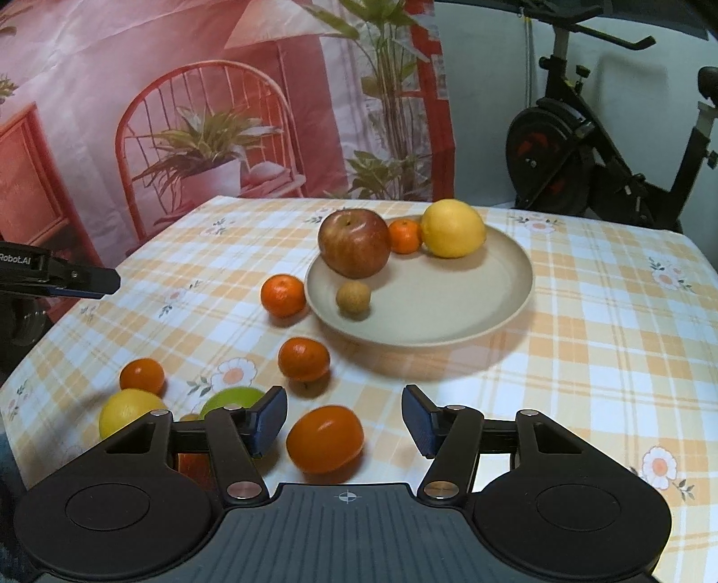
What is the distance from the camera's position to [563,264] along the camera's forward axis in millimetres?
282

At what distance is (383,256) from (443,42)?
49.38 inches

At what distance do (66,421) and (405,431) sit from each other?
12.65 inches

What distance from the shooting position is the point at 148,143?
552 millimetres

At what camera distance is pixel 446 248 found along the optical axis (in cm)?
29.1

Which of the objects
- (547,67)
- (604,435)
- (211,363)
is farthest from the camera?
(547,67)

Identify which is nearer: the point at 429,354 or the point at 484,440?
the point at 484,440

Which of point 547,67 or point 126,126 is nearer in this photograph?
point 126,126

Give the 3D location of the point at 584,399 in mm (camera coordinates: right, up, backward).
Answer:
(157, -56, -173)

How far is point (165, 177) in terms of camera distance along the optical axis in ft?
2.015

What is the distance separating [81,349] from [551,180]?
1441mm

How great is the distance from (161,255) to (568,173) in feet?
4.169

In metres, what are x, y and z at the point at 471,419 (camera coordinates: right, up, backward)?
(0.036, -0.030, -0.087)

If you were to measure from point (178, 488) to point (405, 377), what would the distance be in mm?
186

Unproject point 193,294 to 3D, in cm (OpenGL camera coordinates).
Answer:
(-17.4, 2.2, -36.0)

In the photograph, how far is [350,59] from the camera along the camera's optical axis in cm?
65.3

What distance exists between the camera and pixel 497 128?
1.214 metres

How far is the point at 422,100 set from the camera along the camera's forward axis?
0.793 m

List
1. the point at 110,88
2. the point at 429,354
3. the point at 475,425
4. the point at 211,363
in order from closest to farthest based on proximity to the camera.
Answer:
1. the point at 475,425
2. the point at 429,354
3. the point at 211,363
4. the point at 110,88

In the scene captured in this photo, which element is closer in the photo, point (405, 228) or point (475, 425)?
point (475, 425)

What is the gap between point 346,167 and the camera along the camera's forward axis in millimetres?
817

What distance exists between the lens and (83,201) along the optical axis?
0.530 m

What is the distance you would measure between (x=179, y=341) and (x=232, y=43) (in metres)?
0.648
